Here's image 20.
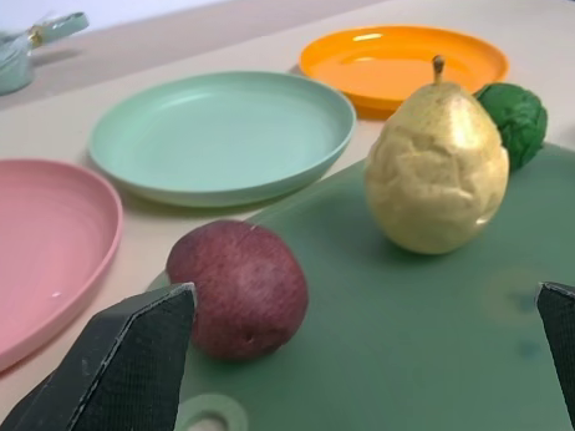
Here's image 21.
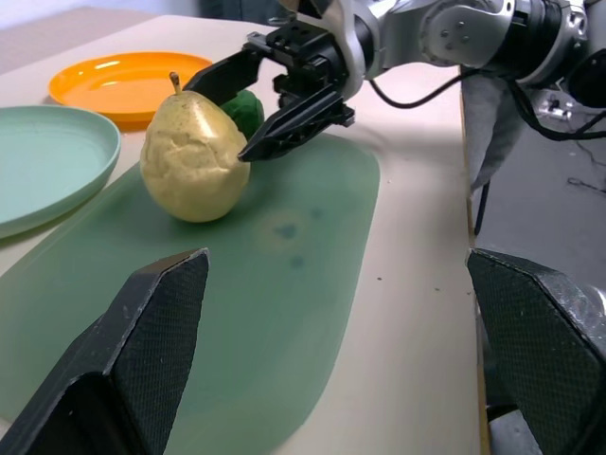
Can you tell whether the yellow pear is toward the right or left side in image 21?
left
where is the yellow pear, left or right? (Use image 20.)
right
